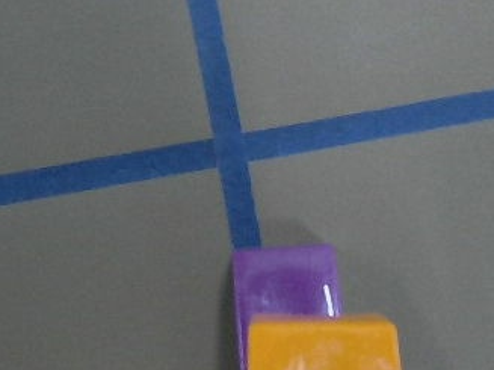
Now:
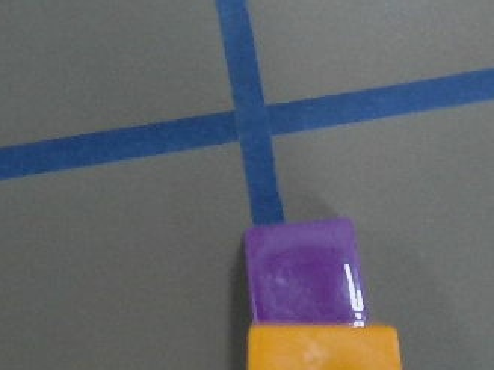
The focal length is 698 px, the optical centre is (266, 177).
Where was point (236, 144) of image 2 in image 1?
[215, 170]
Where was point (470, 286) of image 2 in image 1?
[438, 301]
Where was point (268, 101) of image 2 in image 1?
[245, 129]
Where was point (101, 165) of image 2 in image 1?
[88, 191]
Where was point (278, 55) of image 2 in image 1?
[254, 85]
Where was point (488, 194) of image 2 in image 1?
[453, 214]
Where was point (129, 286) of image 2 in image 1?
[115, 306]
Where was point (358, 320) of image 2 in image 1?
hidden
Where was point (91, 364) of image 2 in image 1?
out of view
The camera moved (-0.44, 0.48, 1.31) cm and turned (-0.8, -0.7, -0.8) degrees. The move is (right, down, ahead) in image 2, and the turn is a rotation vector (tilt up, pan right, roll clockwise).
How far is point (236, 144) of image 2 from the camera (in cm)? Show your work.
In image 1: (215, 170)
Lens distortion: small
Corrected for the turn = (215, 170) rotated by (0.8, 0.7, 0.8) degrees = (224, 160)
Parallax in y = 160 − 144 = 16 px
Pixels from centre = 160 − 177 = -17 px
Depth = (focal length × move down − pixels from centre × move ahead) ÷ parallax = (698 × 0.48 − (-17) × 1.31) ÷ 16 = (335.04 − (-22.27)) ÷ 16 = 357.31 ÷ 16 = 22.3 cm
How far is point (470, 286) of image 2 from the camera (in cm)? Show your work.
In image 1: (438, 301)
Lens distortion: small
Corrected for the turn = (438, 301) rotated by (0.8, 0.7, 0.8) degrees = (445, 294)
Parallax in x = 445 − 470 = -25 px
Pixels from centre = 445 − 266 = 179 px
Depth = (focal length × move right − pixels from centre × move ahead) ÷ parallax = (698 × (-0.44) − 179 × 1.31) ÷ (-25) = (-307.12 − 234.49) ÷ (-25) = -541.61 ÷ (-25) = 21.7 cm
